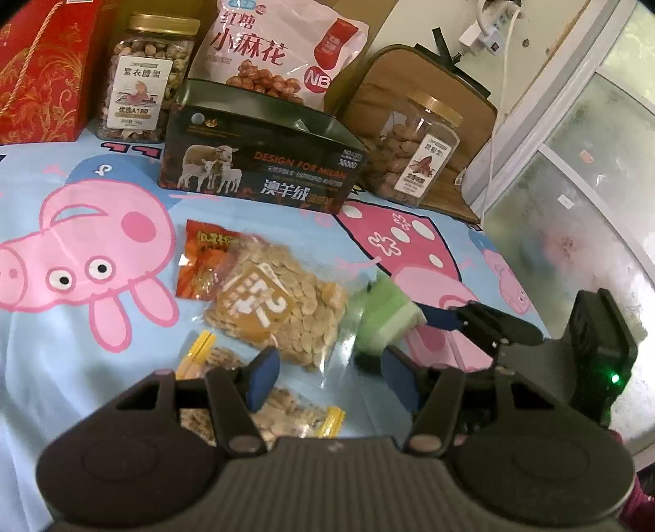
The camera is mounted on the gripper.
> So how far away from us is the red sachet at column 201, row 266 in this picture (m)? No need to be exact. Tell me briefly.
Maybe 0.20 meters.
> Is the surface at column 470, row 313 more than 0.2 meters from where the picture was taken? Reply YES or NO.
YES
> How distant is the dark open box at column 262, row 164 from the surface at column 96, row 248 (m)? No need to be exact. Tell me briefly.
~0.16 meters
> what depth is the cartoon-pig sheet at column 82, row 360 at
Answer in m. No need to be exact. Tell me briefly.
0.12 meters, roughly.
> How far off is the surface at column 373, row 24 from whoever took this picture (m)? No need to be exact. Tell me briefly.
Maybe 0.35 meters.
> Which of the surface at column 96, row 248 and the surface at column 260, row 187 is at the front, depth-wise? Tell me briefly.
The surface at column 96, row 248 is in front.
